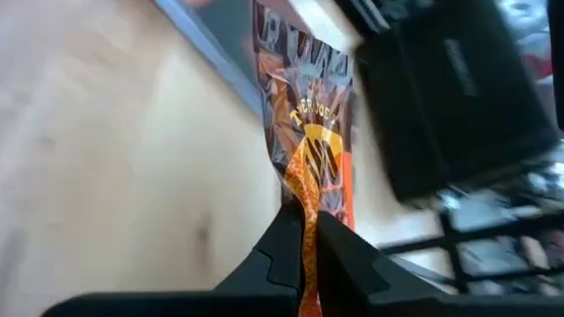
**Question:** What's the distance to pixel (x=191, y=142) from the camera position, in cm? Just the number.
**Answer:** 16.7

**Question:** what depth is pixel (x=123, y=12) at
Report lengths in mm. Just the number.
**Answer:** 162

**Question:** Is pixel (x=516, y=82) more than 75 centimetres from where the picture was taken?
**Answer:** nope

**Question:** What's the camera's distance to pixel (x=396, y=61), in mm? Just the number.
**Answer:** 400

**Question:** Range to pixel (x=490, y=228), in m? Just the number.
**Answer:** 0.240

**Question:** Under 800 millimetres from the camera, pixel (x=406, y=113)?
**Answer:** yep

